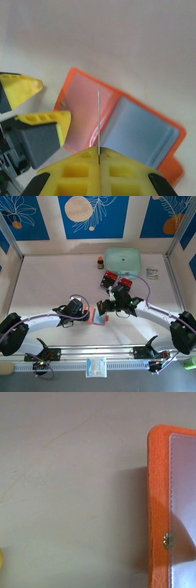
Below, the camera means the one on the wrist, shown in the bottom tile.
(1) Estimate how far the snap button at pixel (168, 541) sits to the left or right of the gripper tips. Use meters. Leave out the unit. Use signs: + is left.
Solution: -0.029
